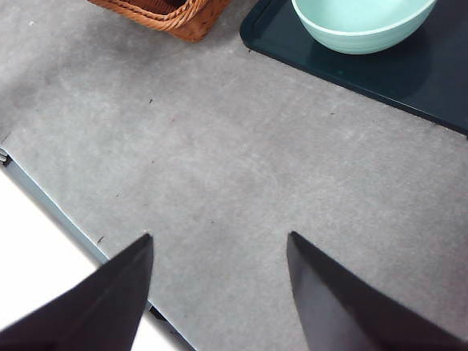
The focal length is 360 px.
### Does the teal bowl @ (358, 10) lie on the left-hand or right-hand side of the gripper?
Right.

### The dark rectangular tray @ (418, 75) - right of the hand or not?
Yes.

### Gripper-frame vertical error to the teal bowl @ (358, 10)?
7.8 cm up.

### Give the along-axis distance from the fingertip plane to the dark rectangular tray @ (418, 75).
20.5 cm.

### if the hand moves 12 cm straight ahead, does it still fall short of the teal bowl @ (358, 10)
Yes.

